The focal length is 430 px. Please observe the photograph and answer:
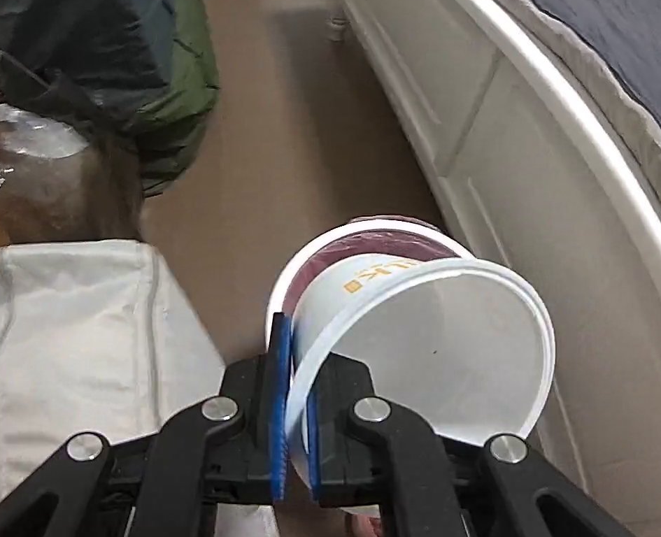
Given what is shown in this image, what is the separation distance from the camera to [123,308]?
10.93 inches

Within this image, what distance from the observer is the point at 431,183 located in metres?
0.735

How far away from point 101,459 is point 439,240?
461mm

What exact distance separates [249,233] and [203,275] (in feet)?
0.396

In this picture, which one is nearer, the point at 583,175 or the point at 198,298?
the point at 583,175

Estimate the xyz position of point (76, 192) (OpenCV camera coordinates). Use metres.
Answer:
(-0.274, -0.077, 0.403)

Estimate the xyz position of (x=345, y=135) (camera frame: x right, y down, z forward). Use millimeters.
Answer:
(37, -303, 954)

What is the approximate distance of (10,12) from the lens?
1.137ft

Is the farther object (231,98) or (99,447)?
(231,98)

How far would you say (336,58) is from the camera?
1.114m

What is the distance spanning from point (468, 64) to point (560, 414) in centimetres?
50.2

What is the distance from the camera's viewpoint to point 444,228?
84.2cm

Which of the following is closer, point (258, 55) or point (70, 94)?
point (70, 94)

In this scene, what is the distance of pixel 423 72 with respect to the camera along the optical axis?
0.716 m

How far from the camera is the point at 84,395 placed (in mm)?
240

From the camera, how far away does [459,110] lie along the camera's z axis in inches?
24.52

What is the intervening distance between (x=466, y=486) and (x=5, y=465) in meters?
0.287
